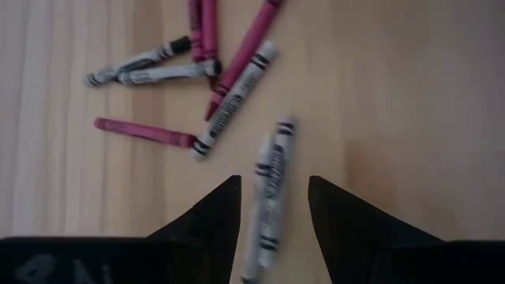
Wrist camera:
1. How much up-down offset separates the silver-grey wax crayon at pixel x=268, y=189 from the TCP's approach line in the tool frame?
down: 14 millimeters
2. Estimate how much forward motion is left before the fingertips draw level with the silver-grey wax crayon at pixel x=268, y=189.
about 23 millimeters
